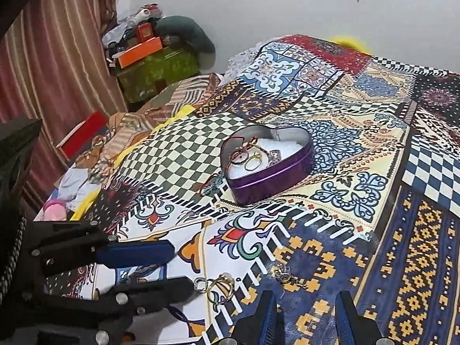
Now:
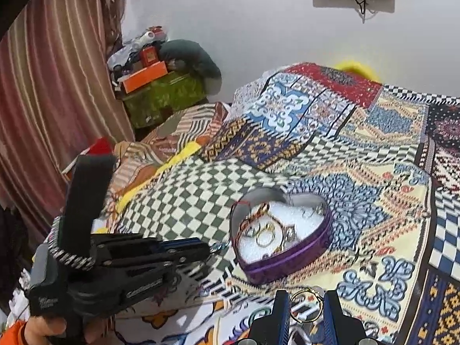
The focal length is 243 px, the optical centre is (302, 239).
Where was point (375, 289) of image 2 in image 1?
[350, 196]
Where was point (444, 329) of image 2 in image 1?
[419, 238]
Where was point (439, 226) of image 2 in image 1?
[412, 154]
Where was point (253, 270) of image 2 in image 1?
[239, 186]
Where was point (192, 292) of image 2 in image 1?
[183, 217]
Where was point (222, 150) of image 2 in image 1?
[216, 108]
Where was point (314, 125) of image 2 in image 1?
[303, 86]
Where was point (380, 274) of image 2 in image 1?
[355, 184]
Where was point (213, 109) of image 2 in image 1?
[207, 80]
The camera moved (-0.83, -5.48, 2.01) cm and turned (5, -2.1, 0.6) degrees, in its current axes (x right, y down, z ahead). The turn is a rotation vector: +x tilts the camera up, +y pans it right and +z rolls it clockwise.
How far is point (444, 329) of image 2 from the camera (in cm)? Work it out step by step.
Match in image 1: (419, 238)
Lens distortion: too large to triangulate
Estimated depth: about 15.3 cm
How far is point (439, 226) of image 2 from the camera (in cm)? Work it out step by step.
Match in image 1: (412, 154)
Lens distortion: too large to triangulate
Estimated depth: about 19.7 cm
